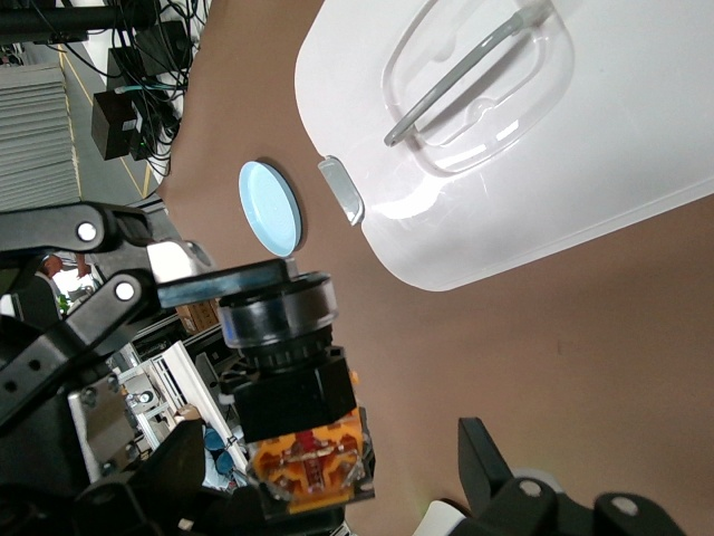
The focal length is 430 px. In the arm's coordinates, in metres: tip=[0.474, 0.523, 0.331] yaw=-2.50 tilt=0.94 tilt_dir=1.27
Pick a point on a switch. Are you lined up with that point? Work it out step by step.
Switch: pixel (292, 384)
Spot straight below the gripper: (331, 427)
Gap right in the picture ≈ -0.010 m
Gap up in the picture ≈ 0.021 m
Picture right, in the arm's axes = (cos(yaw), sin(yaw)) = (cos(-2.50), sin(-2.50)) = (-0.801, -0.598)
Picture up, in the arm's axes = (-sin(yaw), cos(yaw)) = (0.598, -0.801)
Move = gap right × picture right + gap up × picture up = -0.010 × (-0.801, -0.598) + 0.021 × (0.598, -0.801) = (0.021, -0.011) m
New position = tip + move = (0.474, 0.523) + (0.021, -0.011) = (0.495, 0.512) m
Distance to move = √(0.021² + (-0.011)²) = 0.024 m
Lined up (within 0.02 m)? 0.024 ≥ 0.02, so no
